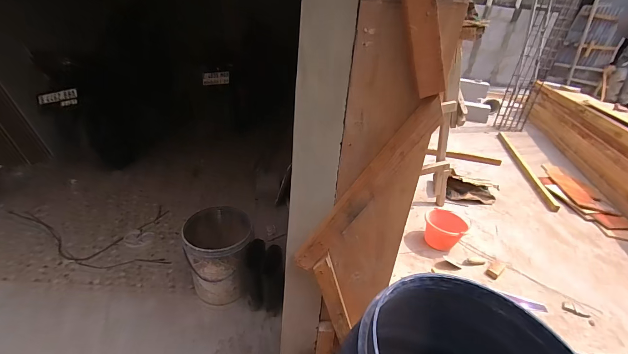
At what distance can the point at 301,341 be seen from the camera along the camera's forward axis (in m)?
1.145

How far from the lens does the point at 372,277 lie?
96.5 cm

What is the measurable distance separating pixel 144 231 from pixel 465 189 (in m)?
2.297

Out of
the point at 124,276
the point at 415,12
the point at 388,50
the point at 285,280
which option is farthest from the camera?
the point at 124,276

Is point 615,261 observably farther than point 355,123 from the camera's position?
Yes

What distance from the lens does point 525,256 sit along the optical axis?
1873 mm

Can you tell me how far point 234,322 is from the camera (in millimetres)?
1448

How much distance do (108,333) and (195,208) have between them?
878 millimetres

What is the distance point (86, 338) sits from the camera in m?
1.352

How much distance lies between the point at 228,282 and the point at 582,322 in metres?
1.700

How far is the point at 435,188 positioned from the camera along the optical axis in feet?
7.482

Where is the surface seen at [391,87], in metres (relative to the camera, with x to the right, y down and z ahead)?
(0.171, -0.196, 0.664)

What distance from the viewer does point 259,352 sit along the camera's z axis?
1.355 metres

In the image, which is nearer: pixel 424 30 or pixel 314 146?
pixel 424 30

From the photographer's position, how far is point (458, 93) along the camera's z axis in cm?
190.9

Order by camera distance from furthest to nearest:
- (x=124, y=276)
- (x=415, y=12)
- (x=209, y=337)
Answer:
(x=124, y=276) > (x=209, y=337) > (x=415, y=12)

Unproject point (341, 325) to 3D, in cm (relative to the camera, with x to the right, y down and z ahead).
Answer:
(9.4, 49.5, 101.2)

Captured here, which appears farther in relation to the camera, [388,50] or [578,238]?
[578,238]

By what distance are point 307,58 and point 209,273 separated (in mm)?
1086

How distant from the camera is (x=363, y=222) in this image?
0.854 meters

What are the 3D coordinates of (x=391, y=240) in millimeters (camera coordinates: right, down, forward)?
(227, 185, 887)

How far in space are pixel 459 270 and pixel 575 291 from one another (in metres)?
0.643

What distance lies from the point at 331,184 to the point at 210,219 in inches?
37.74
